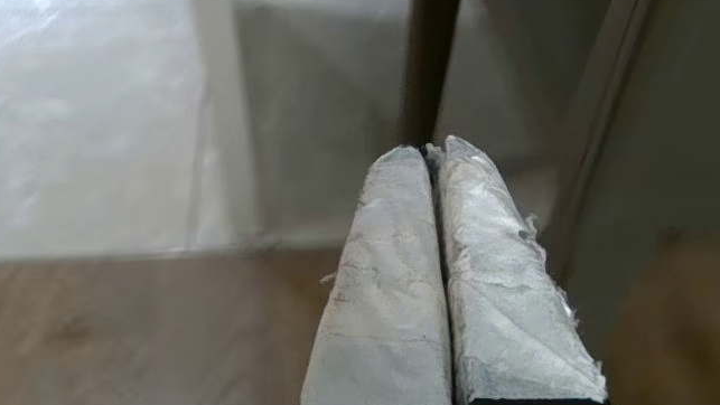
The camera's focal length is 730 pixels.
Report the point-to-point distance between point (161, 96) and point (654, 205). In centimeters, please.
Answer: 100 cm
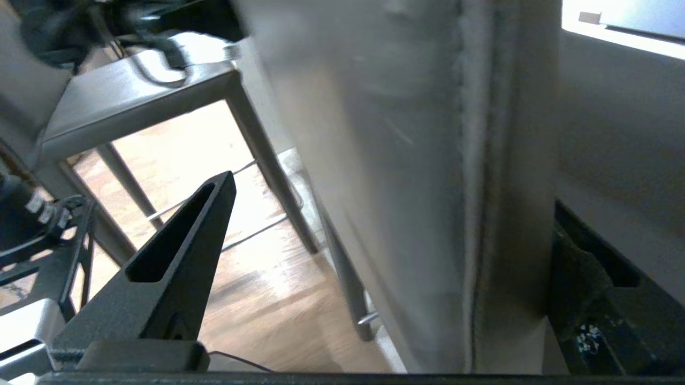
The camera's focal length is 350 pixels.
Report the point-to-point distance between point (213, 340) and point (324, 269). In centimeters, please.
Answer: 33 cm
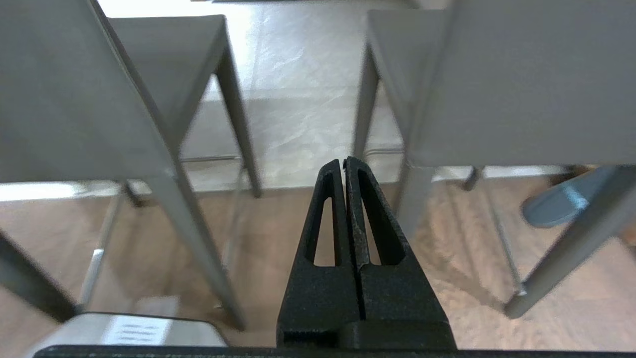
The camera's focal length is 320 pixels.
Report the point-to-point distance between point (599, 339) and point (538, 132). In centimeters, please.
Answer: 72 cm
